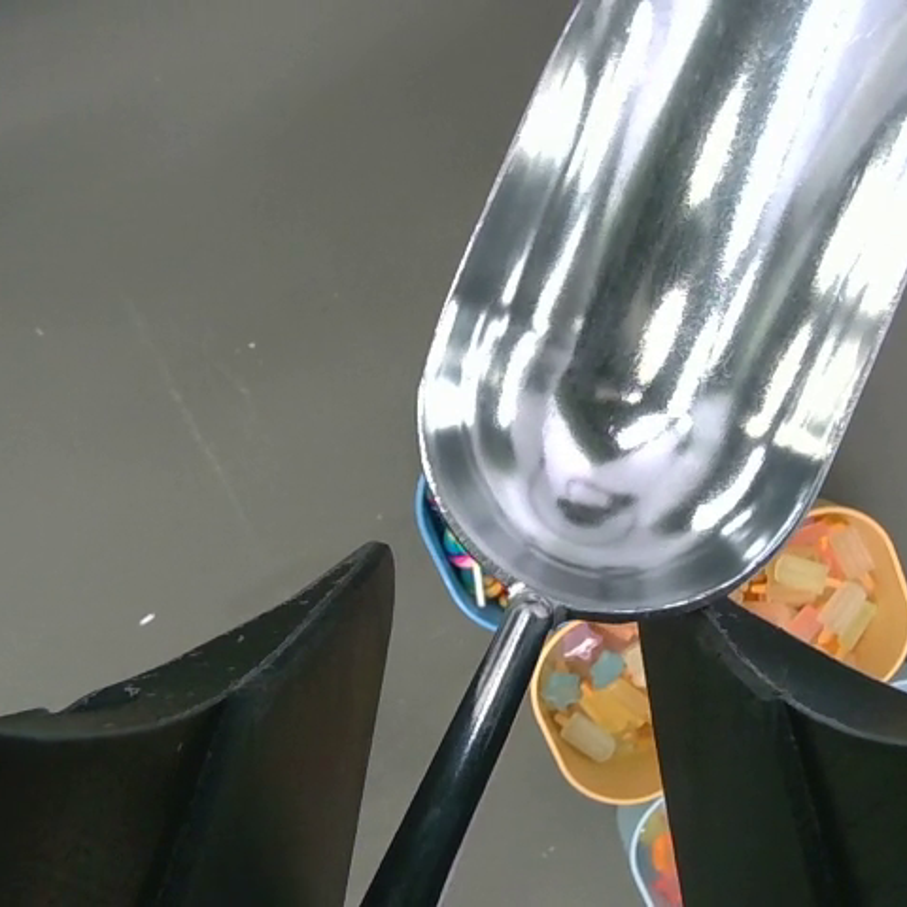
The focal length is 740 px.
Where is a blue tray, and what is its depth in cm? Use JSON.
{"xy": [431, 539], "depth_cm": 33.6}
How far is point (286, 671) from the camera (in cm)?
8.5
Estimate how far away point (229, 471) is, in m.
0.352
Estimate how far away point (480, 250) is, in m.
0.101
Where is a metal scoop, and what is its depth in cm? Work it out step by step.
Position in the image: (696, 240)
Endpoints: (430, 353), (805, 509)
Size in the image = √((805 - 430)² + (509 - 353)²) = 406 px
Real size ≈ 5.7 cm
Depth = focal length × real size / size in the image = 740 × 5.7 / 406 = 10.4 cm
